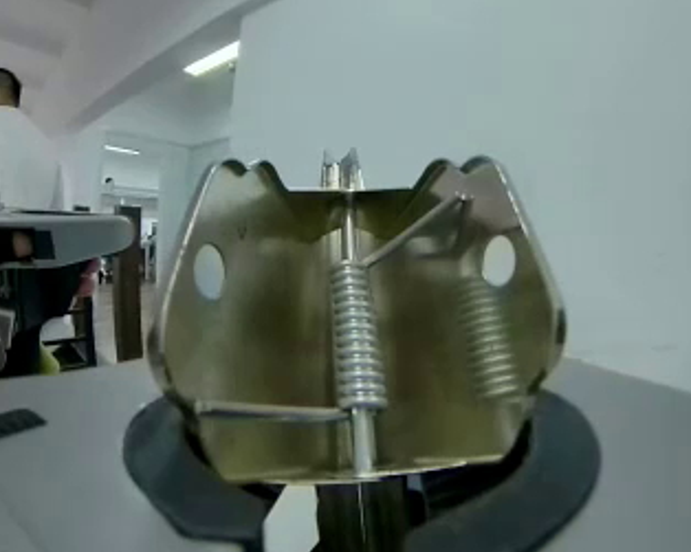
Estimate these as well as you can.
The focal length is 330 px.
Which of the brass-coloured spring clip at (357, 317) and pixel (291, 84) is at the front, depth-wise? The brass-coloured spring clip at (357, 317)
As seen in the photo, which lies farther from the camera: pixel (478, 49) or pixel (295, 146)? Pixel (295, 146)
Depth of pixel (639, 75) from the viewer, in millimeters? 486 mm
